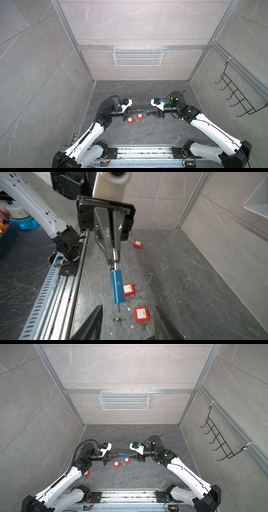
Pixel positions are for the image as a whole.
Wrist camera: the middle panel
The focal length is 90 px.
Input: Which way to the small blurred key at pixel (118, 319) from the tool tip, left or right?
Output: left
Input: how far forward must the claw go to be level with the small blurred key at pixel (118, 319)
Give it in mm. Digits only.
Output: 140
